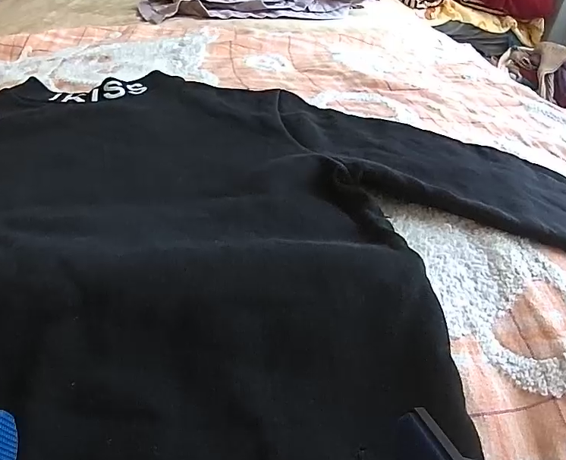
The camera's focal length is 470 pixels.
<question>Which of these is closer to the viewer: the spot at [158, 184] or the spot at [558, 64]?
Options: the spot at [558, 64] | the spot at [158, 184]</question>
<answer>the spot at [158, 184]</answer>
<question>Next, the distance between the spot at [558, 64] and the spot at [158, 184].
Options: 159.8 cm | 38.9 cm | 78.8 cm</question>
<answer>159.8 cm</answer>
<question>Tell which is farther away: the spot at [272, 272] or the spot at [451, 131].
Options: the spot at [451, 131] | the spot at [272, 272]</question>
<answer>the spot at [451, 131]</answer>
<question>Length of the straight line joining the spot at [64, 179] and the spot at [551, 346]?
Options: 31.4 cm | 64.3 cm | 15.4 cm</question>
<answer>31.4 cm</answer>
<question>distance camera the spot at [64, 179]
Options: 2.8 cm | 28.5 cm | 6.1 cm | 13.2 cm</question>
<answer>28.5 cm</answer>
<question>Which lies at a shorter distance from the camera: the spot at [551, 346] or the spot at [404, 133]?
Options: the spot at [404, 133] | the spot at [551, 346]</question>
<answer>the spot at [551, 346]</answer>
